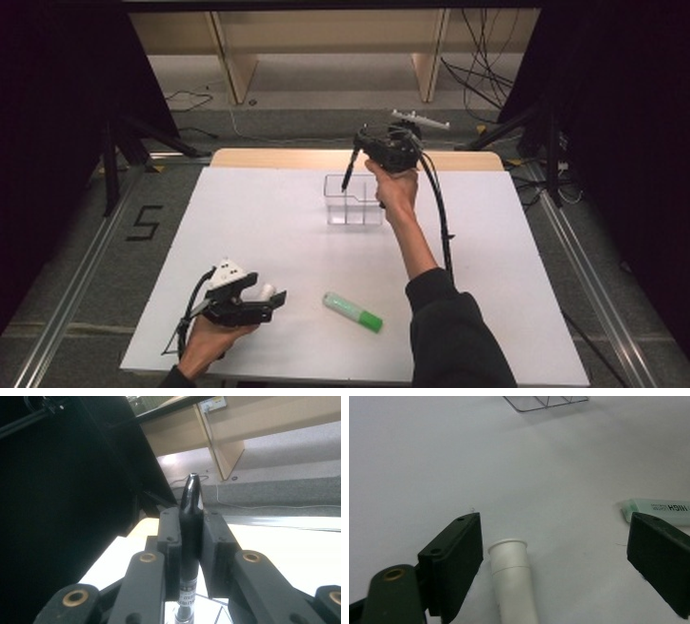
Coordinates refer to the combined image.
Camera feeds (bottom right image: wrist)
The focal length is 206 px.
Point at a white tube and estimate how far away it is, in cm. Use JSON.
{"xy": [513, 578], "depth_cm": 11.8}
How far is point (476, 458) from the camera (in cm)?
20.1
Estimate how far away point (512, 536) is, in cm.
15.8
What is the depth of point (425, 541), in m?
0.144
